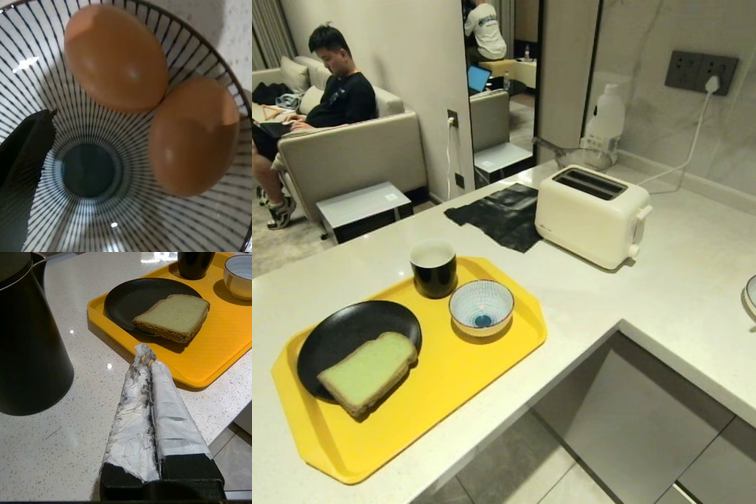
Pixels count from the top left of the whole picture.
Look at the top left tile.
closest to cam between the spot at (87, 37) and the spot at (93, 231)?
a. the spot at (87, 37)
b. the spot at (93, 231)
a

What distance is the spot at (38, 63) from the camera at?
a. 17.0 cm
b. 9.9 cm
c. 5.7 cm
a

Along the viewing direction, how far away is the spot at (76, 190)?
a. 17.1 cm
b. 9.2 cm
a

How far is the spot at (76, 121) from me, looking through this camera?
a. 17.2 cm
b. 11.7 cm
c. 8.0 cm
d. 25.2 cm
a

